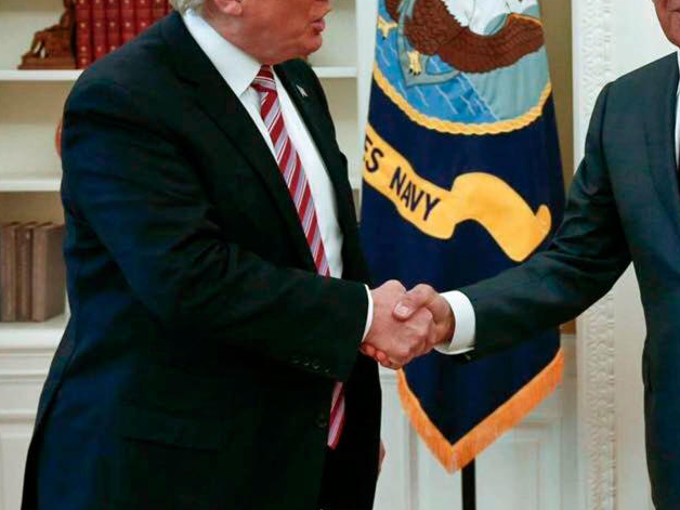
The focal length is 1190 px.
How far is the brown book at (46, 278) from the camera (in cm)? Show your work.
Endpoints: (48, 222), (48, 320)
Actual size ~ 28.5 cm
Size in pixels = 320 - 222 = 98 px
Distance from the camera = focal length * actual size / size in pixels = 1190 * 28.5 / 98 = 346.1 cm
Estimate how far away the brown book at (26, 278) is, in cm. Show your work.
Endpoints: (25, 222), (24, 321)
Actual size ~ 28.8 cm
Size in pixels = sqrt((25 - 24)**2 + (321 - 222)**2) = 99 px
Distance from the camera = focal length * actual size / size in pixels = 1190 * 28.8 / 99 = 346.2 cm
